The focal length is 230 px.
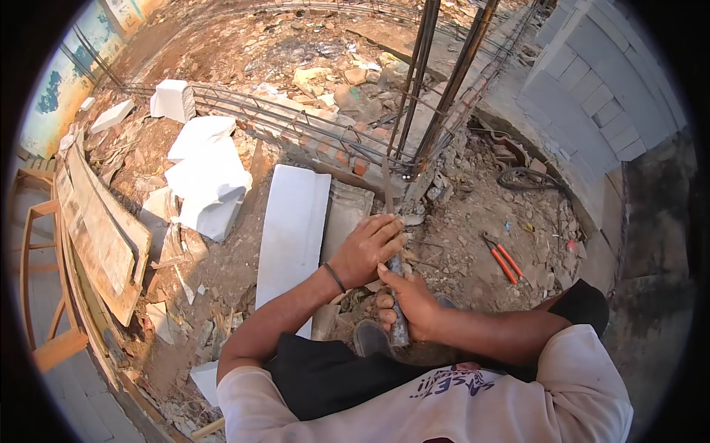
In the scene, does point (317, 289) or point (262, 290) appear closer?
point (317, 289)

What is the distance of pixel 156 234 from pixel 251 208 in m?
0.420

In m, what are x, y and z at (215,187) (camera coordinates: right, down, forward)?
(-0.446, -0.125, 0.602)

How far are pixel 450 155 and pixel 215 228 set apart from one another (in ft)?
3.025

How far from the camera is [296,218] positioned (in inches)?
28.03

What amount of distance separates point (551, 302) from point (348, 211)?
653mm

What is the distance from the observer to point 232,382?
0.214m

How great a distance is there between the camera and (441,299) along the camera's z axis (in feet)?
2.053

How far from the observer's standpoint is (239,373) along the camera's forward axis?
22.8 cm

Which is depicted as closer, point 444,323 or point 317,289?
point 444,323

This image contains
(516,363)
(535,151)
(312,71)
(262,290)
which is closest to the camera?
(516,363)

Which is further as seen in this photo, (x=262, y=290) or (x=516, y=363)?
(x=262, y=290)

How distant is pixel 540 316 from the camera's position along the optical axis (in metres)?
0.243

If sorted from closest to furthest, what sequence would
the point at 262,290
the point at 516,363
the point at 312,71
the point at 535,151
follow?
the point at 516,363
the point at 262,290
the point at 535,151
the point at 312,71

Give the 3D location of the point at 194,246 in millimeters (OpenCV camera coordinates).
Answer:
(-618, 70, 691)

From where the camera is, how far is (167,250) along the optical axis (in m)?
0.636

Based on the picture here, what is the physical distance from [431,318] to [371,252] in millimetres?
136

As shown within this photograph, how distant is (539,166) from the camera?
2.461 ft

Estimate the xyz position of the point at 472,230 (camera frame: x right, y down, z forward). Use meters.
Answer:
(0.405, 0.012, 0.735)

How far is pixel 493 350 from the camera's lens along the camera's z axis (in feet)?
0.838

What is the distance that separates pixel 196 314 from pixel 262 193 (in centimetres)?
58.4

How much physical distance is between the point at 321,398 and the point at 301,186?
0.621 m

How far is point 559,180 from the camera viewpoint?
28.49 inches
